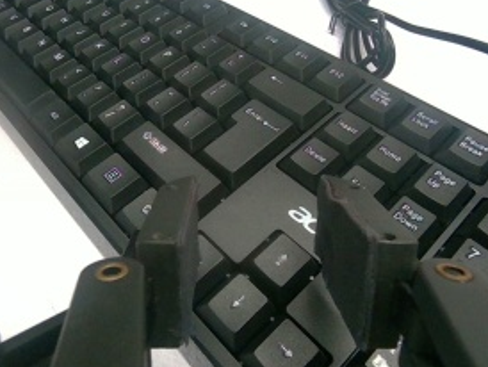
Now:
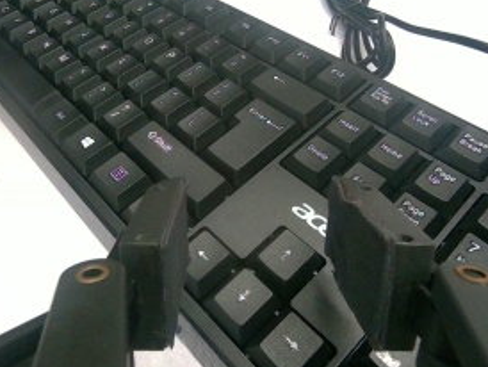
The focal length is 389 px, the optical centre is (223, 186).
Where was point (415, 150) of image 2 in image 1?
[415, 153]
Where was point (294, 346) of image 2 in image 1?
[289, 354]
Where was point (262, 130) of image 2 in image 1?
[259, 132]
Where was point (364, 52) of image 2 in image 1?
[363, 52]
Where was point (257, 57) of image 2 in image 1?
[255, 57]
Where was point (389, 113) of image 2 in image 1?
[388, 114]
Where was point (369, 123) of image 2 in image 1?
[368, 125]
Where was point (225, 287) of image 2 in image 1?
[219, 293]
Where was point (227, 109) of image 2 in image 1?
[223, 110]
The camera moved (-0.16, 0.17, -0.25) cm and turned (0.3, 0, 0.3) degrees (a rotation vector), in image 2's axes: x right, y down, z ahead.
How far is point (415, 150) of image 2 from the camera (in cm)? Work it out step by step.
Same point in image 1: (415, 153)
Lens distortion: small
Without the rotation = (415, 153) rotated by (-0.3, 0, -0.3) degrees = (415, 154)
Disparity in y = 154 − 150 = 4 px, too small to triangulate
Depth by eye ≈ 14.0 cm
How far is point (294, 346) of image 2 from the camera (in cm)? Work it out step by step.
Same point in image 1: (289, 354)
Lens distortion: small
Without the rotation = (289, 354) rotated by (-0.3, 0, -0.3) degrees = (290, 356)
Disparity in y = 356 − 346 = 10 px
Pixels from centre = 356 − 186 = 170 px
Depth = (focal length × move down − pixels from centre × move ahead) / disparity = (389 × 0.17 − 170 × (-0.25)) / 10 = (66.13 − (-42.5)) / 10 = 108.63 / 10 = 10.9 cm
